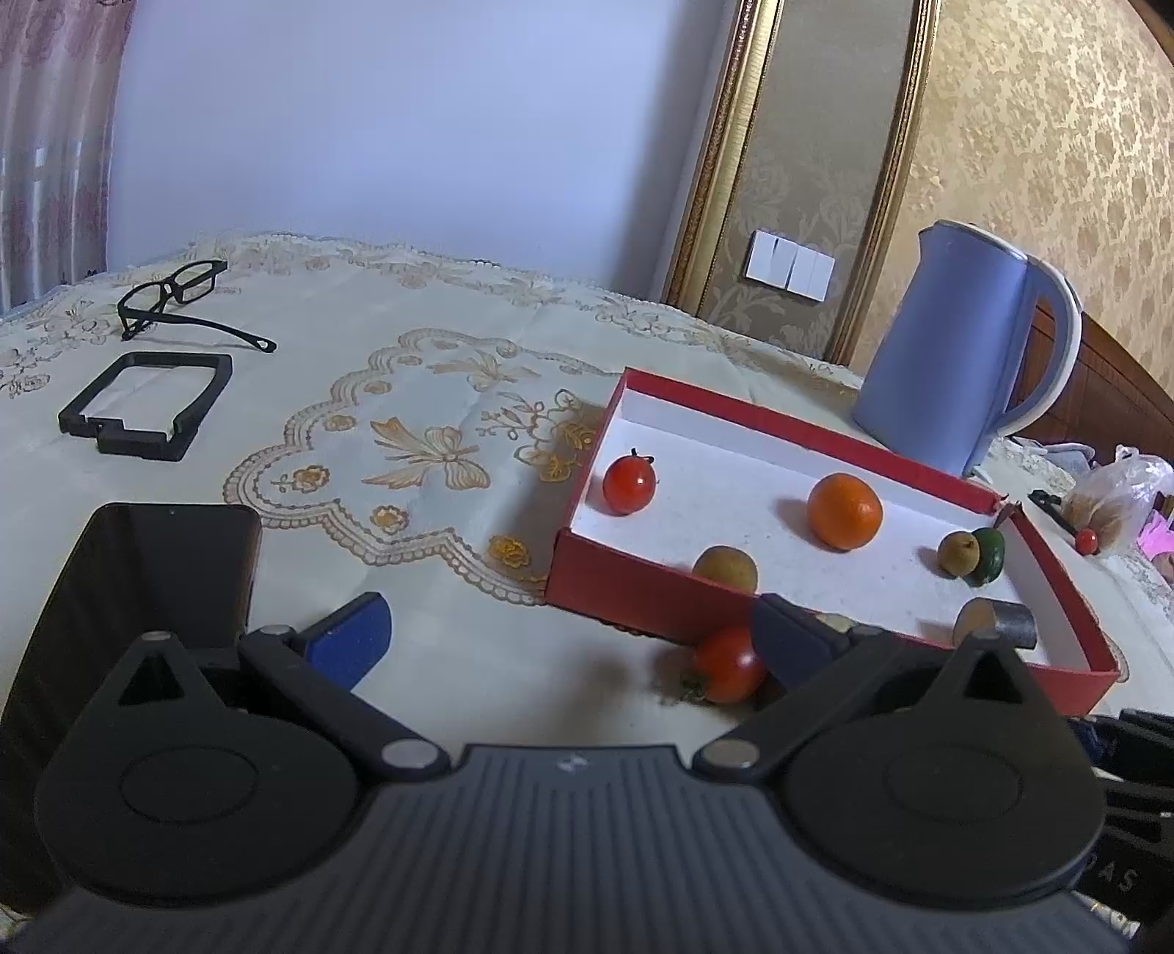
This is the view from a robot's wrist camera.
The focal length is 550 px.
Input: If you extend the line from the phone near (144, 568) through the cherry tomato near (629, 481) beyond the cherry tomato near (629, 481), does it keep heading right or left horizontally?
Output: right
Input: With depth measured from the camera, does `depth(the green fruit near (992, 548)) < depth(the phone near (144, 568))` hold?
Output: no
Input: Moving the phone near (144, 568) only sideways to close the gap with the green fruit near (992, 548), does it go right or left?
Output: right
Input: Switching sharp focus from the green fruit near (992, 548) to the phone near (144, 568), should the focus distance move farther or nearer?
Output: nearer
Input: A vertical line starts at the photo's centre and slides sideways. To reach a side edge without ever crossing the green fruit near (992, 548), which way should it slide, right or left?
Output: left
